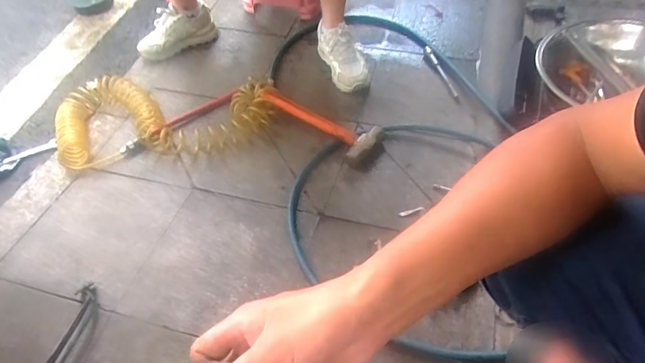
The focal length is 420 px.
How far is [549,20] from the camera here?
125.3cm

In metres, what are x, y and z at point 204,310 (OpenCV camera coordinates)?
(-0.207, 0.226, 0.741)

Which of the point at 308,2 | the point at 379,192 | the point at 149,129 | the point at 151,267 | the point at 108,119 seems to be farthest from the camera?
the point at 308,2

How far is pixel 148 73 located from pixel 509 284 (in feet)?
3.679

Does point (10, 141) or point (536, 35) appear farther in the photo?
point (536, 35)

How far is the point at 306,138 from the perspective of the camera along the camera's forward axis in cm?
105.3

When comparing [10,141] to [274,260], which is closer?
[274,260]

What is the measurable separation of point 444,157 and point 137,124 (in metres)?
0.741

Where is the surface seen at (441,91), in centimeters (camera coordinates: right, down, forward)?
(30.1, -22.8, 107.2)

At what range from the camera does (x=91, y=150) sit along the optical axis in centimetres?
102.5

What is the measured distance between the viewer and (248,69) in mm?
1249

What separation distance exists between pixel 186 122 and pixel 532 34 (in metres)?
1.000

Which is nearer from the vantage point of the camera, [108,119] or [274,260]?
[274,260]

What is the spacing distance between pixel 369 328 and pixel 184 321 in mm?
541

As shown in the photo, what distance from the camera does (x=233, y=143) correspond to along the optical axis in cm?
99.2

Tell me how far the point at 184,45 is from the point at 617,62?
1.121 metres

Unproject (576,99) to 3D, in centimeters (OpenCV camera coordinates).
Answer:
(61.3, -19.8, 102.0)

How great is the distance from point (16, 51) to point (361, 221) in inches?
47.88

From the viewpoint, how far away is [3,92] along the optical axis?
118.7 centimetres

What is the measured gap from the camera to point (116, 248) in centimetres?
84.7

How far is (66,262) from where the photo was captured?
0.829 metres

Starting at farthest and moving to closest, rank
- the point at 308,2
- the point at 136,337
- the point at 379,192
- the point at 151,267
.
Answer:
the point at 308,2, the point at 379,192, the point at 151,267, the point at 136,337

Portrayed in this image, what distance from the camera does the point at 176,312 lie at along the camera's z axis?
745mm
